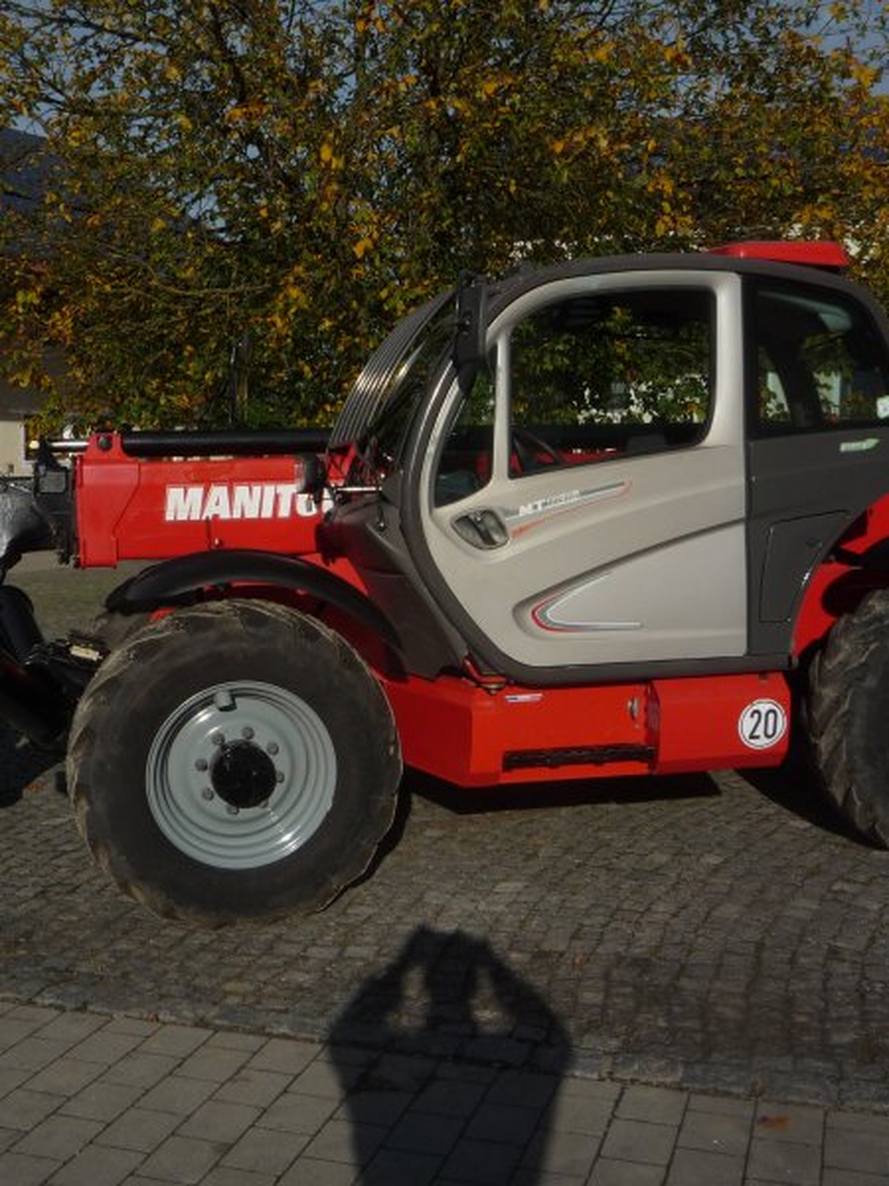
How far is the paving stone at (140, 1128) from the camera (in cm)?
387.7
